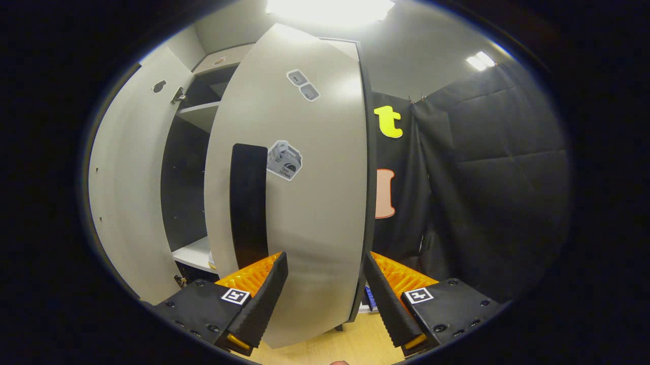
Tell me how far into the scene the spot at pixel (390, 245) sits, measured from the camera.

The depth is 0.875 meters.

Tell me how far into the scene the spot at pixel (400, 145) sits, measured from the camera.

The depth is 0.930 meters.

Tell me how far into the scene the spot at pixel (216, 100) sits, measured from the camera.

The depth is 0.409 meters.

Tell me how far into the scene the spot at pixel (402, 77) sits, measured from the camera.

The depth is 0.963 meters.

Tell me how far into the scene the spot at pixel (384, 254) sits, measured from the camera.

The depth is 0.869 meters.

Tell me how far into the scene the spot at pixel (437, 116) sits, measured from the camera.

The depth is 0.747 meters.

